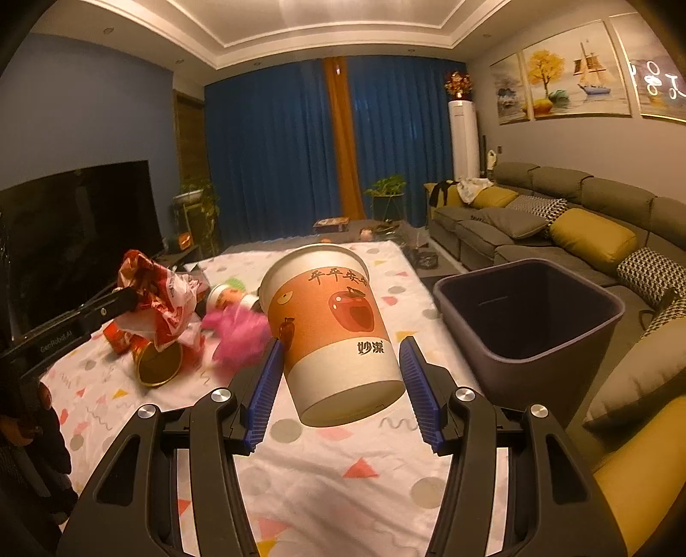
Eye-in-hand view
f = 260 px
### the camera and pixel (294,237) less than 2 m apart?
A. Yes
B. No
B. No

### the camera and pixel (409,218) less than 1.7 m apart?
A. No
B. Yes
A. No

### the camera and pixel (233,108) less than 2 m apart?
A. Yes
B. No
B. No

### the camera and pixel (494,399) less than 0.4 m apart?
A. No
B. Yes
B. Yes

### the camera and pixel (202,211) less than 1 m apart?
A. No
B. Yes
A. No

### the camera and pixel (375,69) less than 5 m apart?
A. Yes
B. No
A. Yes

